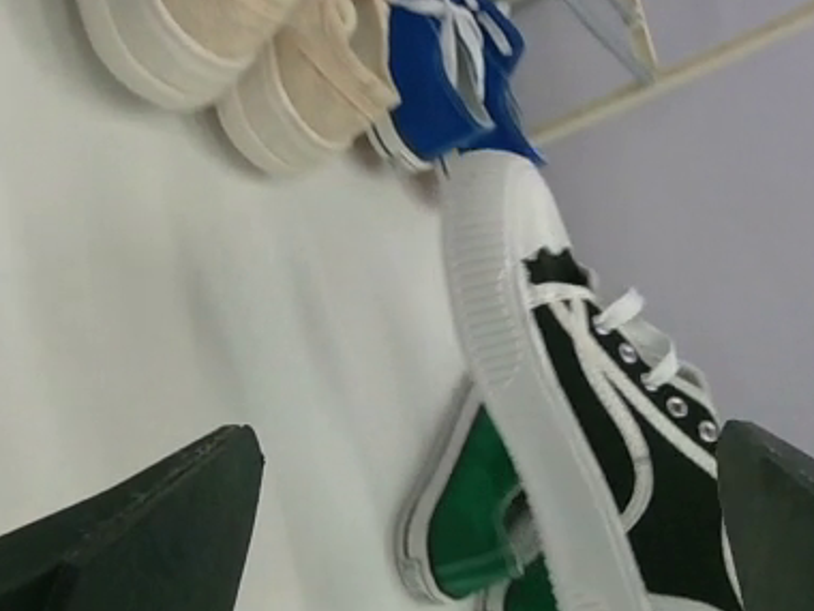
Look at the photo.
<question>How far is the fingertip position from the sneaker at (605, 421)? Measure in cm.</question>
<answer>19 centimeters</answer>
